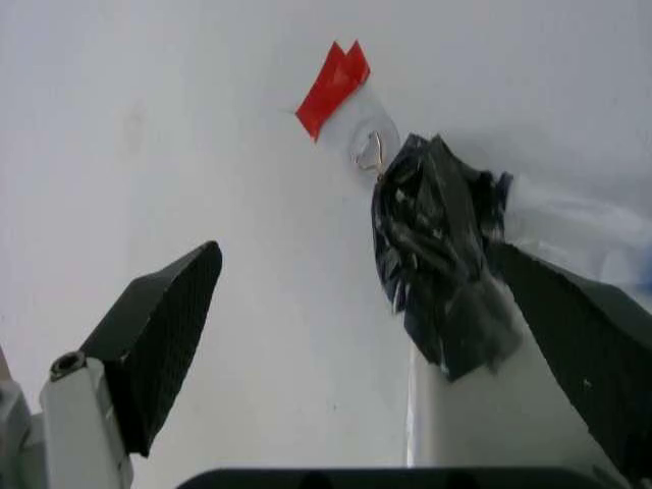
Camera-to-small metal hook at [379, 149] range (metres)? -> About 0.223 m
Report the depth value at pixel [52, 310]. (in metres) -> About 0.533 m
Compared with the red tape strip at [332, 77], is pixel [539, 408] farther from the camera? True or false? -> False
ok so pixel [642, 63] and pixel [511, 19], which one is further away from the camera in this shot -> Pixel [511, 19]
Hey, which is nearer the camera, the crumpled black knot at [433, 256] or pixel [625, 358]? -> Pixel [625, 358]
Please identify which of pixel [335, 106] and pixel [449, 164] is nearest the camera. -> Pixel [449, 164]
